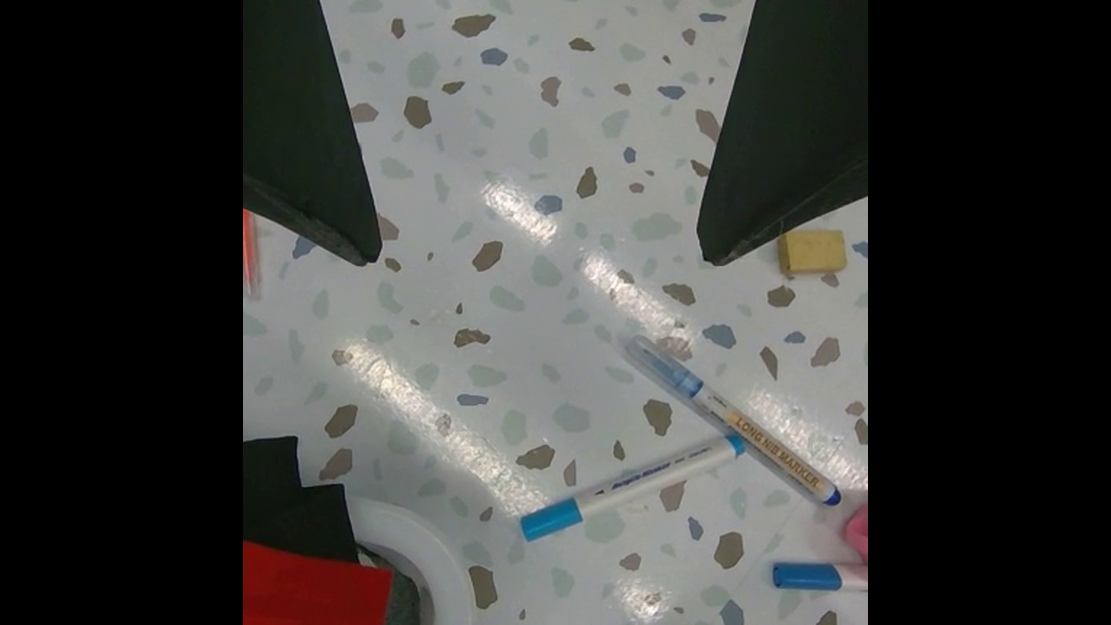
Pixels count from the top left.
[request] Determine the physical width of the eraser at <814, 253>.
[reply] roughly 2.4 centimeters
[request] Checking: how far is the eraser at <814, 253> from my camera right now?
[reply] 31.4 centimeters.
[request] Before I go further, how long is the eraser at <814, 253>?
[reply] Somewhere around 3.6 centimeters.
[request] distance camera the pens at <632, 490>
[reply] Somewhere near 29.1 centimeters.
